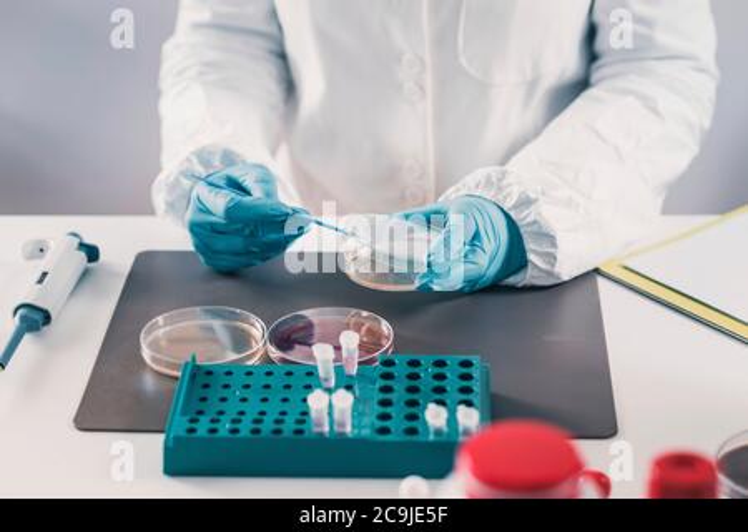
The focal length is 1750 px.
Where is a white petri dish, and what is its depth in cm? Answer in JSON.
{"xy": [201, 338], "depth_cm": 129.5}
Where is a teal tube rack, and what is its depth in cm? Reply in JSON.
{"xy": [283, 424], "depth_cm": 115.3}
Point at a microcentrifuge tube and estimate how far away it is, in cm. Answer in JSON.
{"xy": [326, 364], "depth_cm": 117.9}
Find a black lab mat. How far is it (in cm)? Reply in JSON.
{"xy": [484, 326], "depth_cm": 130.3}
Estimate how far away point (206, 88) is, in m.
1.530
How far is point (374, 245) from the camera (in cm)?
138.5
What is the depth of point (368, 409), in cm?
116.3
